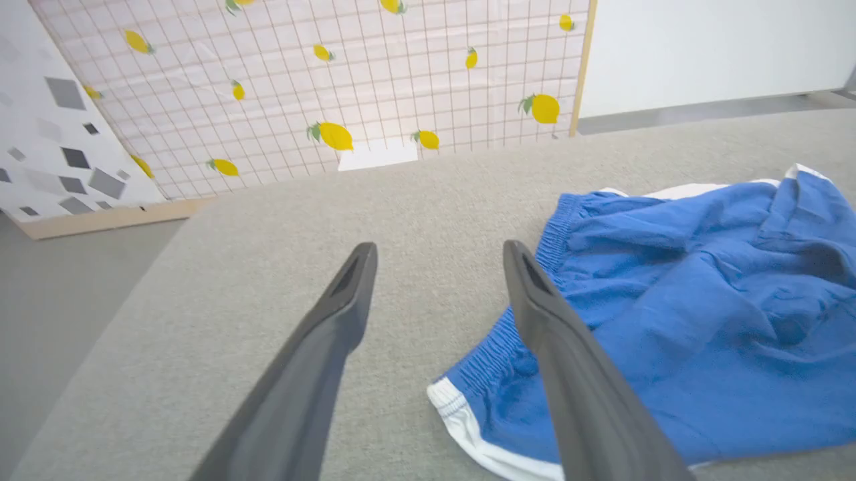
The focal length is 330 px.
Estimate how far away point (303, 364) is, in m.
0.066
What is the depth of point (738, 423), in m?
0.158
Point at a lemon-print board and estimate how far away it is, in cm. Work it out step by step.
Position in the image: (275, 87)
Opposite edges: (91, 99), (579, 99)
Apparent span = 579 − 91 = 488 px
Physical span ≈ 128.9 cm
Distance = focal length × physical span ÷ apparent span = 330 × 128.9 ÷ 488 = 87.2 cm
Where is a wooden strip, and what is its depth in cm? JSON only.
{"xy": [590, 31], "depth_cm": 78.8}
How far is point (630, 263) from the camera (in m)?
0.228
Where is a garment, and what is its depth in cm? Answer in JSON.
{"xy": [705, 281], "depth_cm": 18.1}
